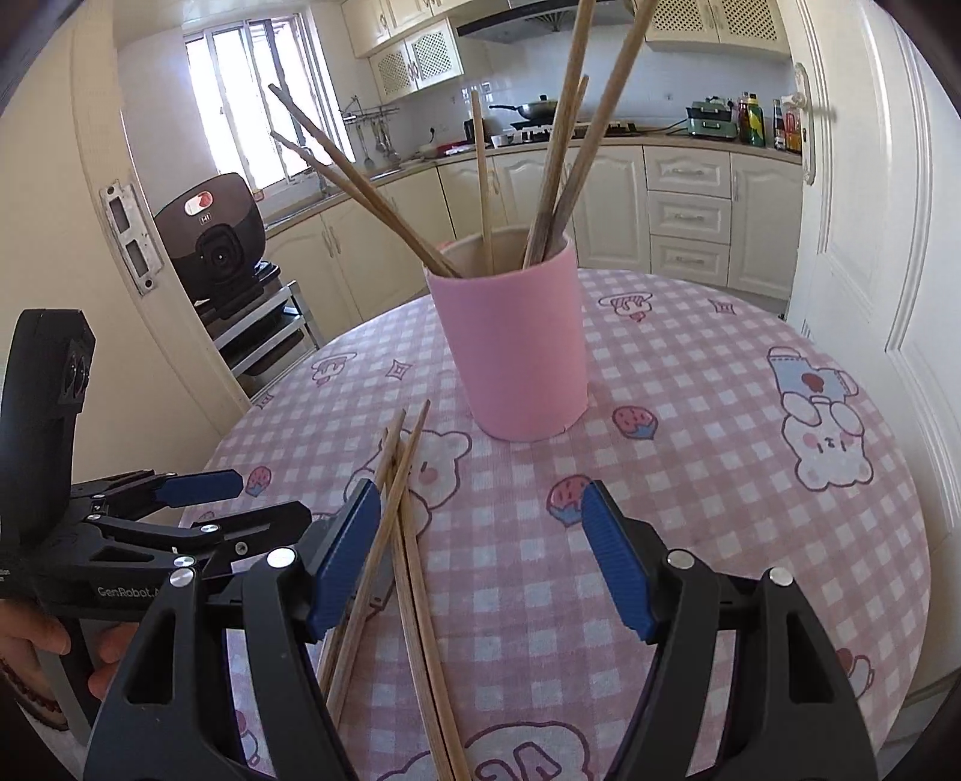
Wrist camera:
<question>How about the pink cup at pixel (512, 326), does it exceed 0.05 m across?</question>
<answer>Yes.</answer>
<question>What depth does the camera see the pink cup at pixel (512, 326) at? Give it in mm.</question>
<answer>172 mm or so.</answer>
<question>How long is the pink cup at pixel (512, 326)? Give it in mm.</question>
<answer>Estimated 127 mm.</answer>
